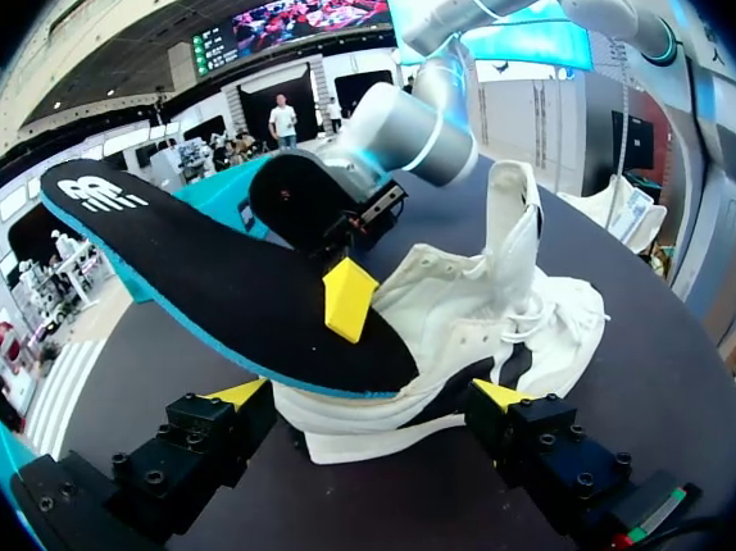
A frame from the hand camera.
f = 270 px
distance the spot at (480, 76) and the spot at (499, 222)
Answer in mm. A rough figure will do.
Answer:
5140
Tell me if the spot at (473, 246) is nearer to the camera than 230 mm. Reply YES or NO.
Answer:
NO
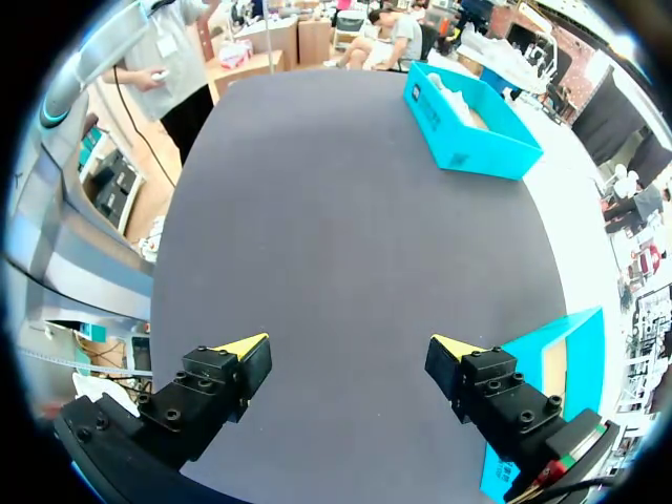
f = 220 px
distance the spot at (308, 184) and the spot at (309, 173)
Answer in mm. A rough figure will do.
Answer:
29
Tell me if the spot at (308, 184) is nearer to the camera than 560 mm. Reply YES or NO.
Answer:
YES
